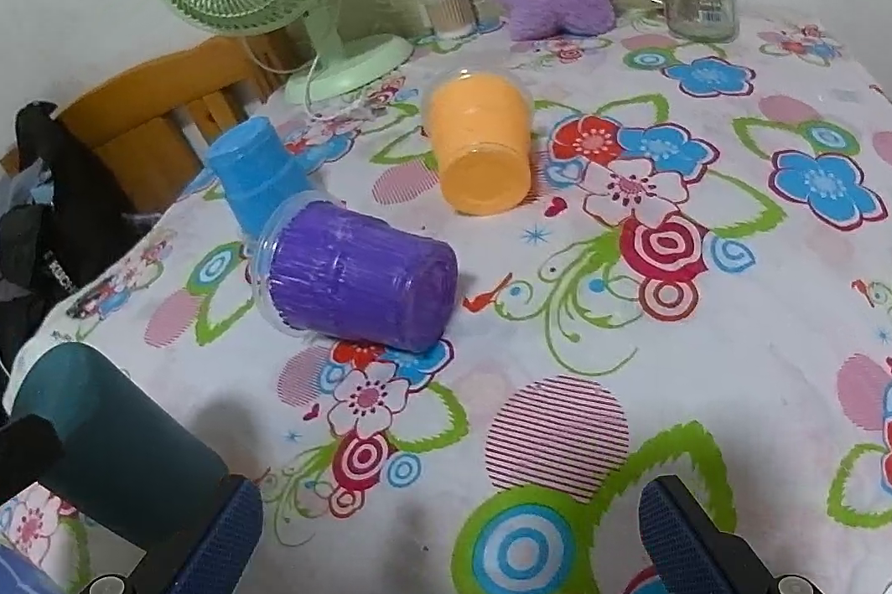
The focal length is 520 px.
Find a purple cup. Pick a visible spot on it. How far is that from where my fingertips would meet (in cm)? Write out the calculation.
Where the fingertips would meet: pixel (453, 482), depth ≈ 12.9 cm
Purple cup: pixel (334, 271), depth ≈ 22.5 cm
Forward = object depth - fingertip depth = 22.5 - 12.9 = 9.6 cm
Right of the fingertips ≈ -5.2 cm
Down from the fingertips ≈ -6.7 cm
Distance = √(forward² + right² + down²) = √(9.6² + (-5.2)² + (-6.7)²) = 12.8 cm
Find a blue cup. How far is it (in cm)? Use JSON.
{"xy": [251, 162], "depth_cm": 32.4}
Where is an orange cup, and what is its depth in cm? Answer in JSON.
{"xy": [479, 116], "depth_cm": 28.4}
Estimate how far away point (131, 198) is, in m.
0.963
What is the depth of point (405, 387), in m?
0.244
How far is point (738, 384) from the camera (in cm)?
19.3
